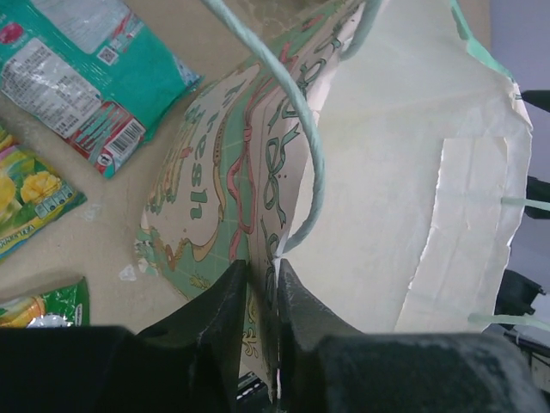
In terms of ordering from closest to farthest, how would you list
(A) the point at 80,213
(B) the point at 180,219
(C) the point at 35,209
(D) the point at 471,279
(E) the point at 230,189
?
(E) the point at 230,189 → (B) the point at 180,219 → (C) the point at 35,209 → (D) the point at 471,279 → (A) the point at 80,213

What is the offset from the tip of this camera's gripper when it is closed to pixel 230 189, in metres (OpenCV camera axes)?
(-0.015, -0.034, 0.012)

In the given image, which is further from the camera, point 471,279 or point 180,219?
point 471,279

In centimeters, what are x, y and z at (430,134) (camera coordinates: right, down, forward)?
(12.3, -6.1, 27.0)

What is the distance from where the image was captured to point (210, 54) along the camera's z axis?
0.354 metres

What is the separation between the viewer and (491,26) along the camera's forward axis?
2.328ft

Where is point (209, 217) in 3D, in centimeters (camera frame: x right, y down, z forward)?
(-3.8, 0.4, 18.1)

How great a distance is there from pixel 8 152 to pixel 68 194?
53 mm

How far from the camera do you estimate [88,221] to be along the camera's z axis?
12.01 inches

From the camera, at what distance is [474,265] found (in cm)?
27.9

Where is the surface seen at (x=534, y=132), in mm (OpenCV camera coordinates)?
(541, -162, 700)

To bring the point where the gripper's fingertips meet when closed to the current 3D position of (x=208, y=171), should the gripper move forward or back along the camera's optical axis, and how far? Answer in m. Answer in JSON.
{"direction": "forward", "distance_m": 0.038}

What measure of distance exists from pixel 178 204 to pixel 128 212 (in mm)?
128

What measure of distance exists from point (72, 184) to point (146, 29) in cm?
15.0

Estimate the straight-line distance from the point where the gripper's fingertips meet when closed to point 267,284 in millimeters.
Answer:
25

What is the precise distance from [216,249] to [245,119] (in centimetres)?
6.7

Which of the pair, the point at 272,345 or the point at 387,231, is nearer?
the point at 272,345

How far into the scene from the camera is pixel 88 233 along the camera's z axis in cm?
30.6

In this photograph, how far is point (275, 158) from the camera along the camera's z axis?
124 mm

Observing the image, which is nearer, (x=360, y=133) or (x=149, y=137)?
(x=360, y=133)

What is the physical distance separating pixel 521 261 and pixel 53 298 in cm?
93.3

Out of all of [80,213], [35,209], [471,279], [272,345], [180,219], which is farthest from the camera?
[80,213]

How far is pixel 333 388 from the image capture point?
0.116ft

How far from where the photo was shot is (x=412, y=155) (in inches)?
11.00

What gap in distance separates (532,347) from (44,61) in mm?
1070

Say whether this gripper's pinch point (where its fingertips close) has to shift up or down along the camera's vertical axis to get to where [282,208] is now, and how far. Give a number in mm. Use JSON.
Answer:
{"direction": "up", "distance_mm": 25}

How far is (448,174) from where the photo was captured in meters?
0.275
